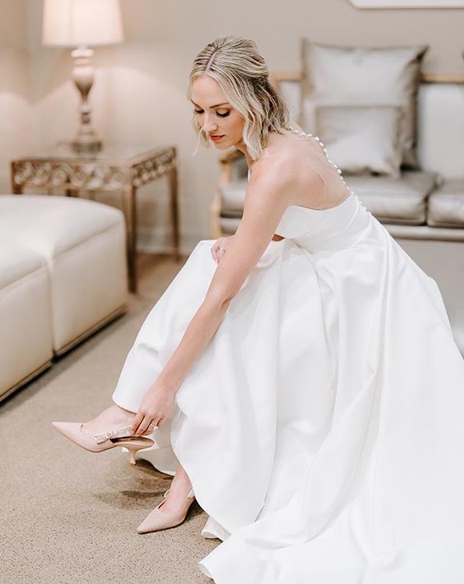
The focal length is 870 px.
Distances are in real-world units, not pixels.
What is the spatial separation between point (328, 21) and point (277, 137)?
7.72 ft

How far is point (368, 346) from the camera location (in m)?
2.08

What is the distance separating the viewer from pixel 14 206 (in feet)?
11.1

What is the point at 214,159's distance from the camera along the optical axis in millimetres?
4488

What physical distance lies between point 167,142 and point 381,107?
1.22 meters

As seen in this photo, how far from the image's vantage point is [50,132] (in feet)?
15.6

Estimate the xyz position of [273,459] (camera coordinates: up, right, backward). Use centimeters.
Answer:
(-40, 10, -207)

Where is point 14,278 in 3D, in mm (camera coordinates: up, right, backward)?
(45, -706, -2831)

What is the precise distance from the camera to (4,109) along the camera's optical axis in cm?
442

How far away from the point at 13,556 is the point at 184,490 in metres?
0.43

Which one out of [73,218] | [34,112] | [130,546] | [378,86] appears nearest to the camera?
[130,546]

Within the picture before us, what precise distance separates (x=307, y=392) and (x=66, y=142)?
273 centimetres

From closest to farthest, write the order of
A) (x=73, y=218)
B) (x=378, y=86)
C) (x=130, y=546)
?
(x=130, y=546)
(x=73, y=218)
(x=378, y=86)

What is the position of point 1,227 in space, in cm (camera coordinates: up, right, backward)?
(23, -83, -315)

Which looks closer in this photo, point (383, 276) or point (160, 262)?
point (383, 276)

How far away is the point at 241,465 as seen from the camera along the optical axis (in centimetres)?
201

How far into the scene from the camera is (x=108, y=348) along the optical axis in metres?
3.32

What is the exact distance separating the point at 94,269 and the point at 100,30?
1348 millimetres

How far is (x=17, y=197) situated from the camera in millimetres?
3580

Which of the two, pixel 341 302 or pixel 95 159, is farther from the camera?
pixel 95 159

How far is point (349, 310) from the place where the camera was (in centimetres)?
210

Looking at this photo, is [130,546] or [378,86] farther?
[378,86]

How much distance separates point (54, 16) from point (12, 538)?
2.71 metres
